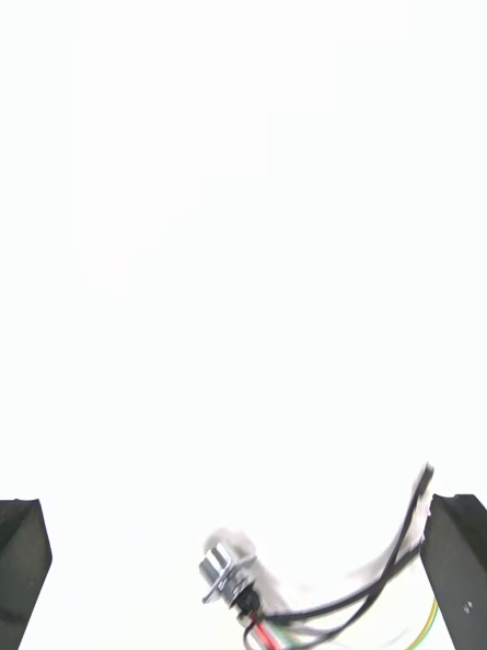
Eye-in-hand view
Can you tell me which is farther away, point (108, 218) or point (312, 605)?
point (108, 218)

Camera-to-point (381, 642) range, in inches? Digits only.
10.2

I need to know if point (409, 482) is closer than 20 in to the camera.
Yes

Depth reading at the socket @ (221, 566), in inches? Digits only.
10.7

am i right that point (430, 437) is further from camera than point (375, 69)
No

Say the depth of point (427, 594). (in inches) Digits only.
10.3

